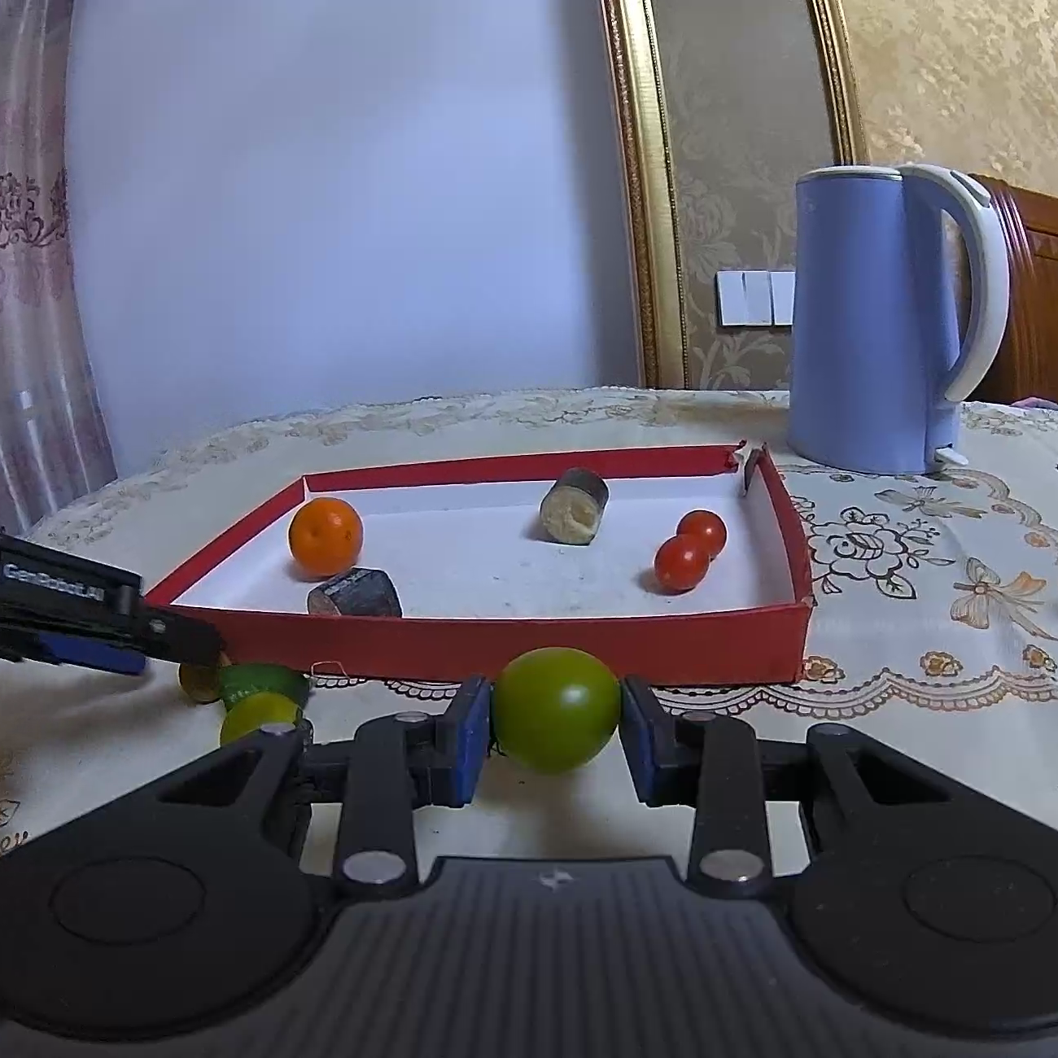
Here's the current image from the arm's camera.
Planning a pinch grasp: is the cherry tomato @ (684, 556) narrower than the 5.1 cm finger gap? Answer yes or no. yes
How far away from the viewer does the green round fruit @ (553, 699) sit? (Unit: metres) Roughly 0.132 m.
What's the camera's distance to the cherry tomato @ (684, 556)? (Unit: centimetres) Estimated at 28.3 cm.
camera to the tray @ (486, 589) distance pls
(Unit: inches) It's about 12.4 in away.
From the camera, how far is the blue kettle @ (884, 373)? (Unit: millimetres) Estimated at 384 mm.
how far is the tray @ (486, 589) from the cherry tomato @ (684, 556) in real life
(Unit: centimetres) roughly 10.3 cm
